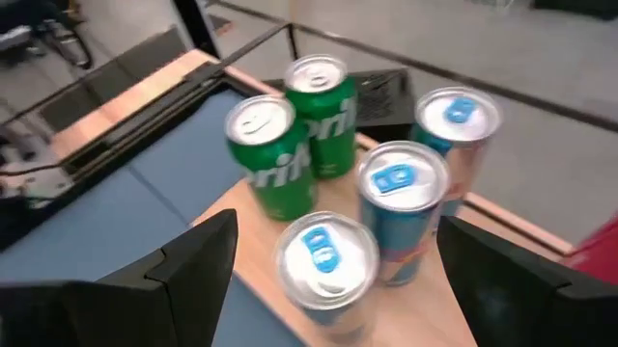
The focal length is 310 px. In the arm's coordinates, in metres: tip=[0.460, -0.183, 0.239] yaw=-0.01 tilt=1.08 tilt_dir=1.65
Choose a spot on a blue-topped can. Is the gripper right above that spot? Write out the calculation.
Blue-topped can: pixel (323, 260)
Going straight down, the gripper lands at: (354, 282)
Error right in the image ~ -0.014 m
Error up in the image ~ 0.011 m
Image right, in the arm's axes = (cos(yaw), sin(yaw)) = (cos(-0.01), sin(-0.01)) = (1.000, -0.010)
Image up, in the arm's axes = (-sin(yaw), cos(yaw)) = (0.010, 1.000)
Move = error right * image right + error up * image up = -0.014 * (1.000, -0.010) + 0.011 * (0.010, 1.000) = (-0.014, 0.011) m
New position = tip + move = (0.460, -0.183) + (-0.014, 0.011) = (0.446, -0.172) m
Length of the move = sqrt((-0.014)**2 + 0.011**2) = 0.018 m
Lined up (within 0.02 m)? 0.018 < 0.02, so yes
